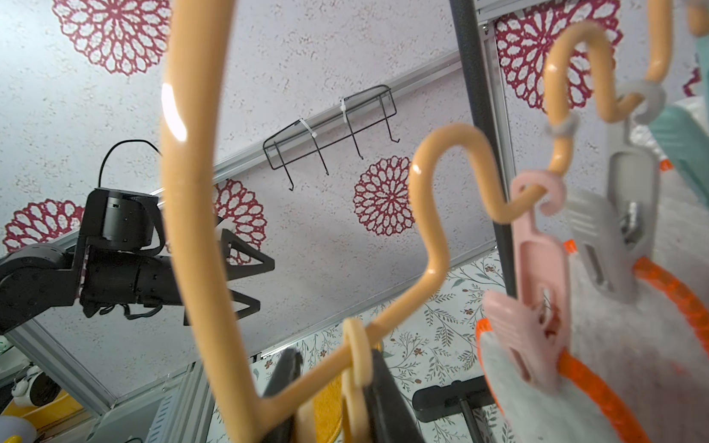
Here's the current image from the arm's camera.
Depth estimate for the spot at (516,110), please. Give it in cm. approximately 55.2 centimetres
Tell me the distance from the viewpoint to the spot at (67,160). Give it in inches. approximately 18.2 inches
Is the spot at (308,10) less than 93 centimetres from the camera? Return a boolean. true
